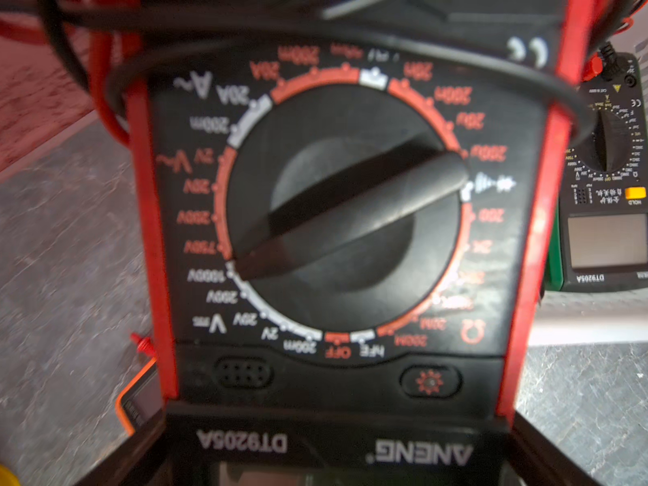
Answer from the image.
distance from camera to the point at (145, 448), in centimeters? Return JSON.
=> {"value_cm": 6.6}
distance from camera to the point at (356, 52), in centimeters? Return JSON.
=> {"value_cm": 4.7}
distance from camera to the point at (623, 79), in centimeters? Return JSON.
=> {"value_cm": 19.7}
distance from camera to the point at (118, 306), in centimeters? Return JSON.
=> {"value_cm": 29.8}
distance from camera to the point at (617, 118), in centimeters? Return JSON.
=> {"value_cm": 19.6}
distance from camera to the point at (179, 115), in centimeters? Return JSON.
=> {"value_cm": 5.0}
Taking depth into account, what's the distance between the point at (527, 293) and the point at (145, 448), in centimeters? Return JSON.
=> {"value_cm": 9.1}
